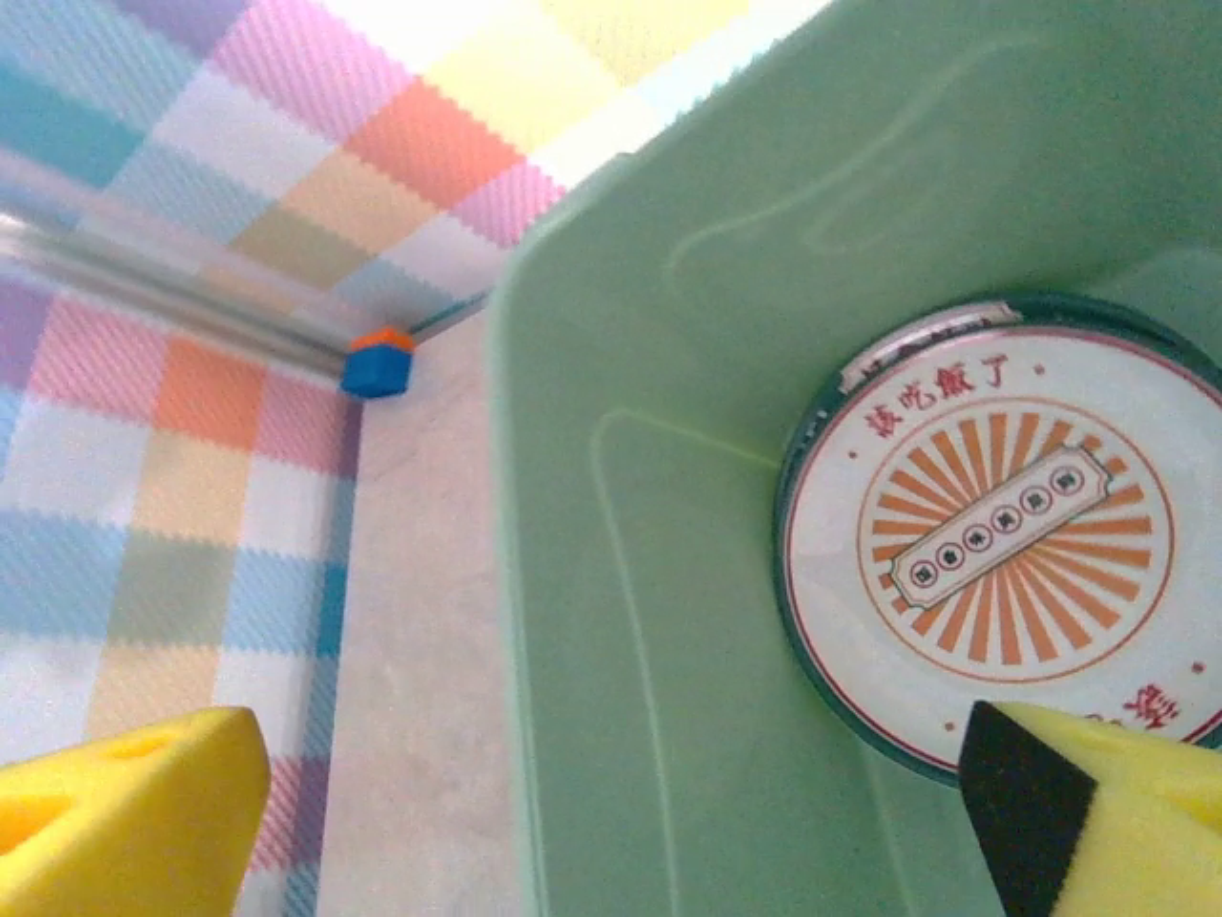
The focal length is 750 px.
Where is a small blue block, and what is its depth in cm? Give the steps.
Location: (375, 371)
Endpoints: (371, 399), (381, 344)
Size in pixels = sqrt((381 - 371)^2 + (399 - 344)^2) = 56 px
Real size: about 5.2 cm
Distance from the camera = focal length * real size / size in pixels = 750 * 5.2 / 56 = 69.6 cm
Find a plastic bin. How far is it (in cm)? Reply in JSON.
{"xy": [913, 157], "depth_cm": 24.8}
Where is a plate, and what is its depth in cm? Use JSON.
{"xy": [999, 520], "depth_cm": 29.0}
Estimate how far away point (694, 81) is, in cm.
44.0
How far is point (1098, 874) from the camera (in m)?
0.069
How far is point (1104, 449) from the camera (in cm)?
26.7
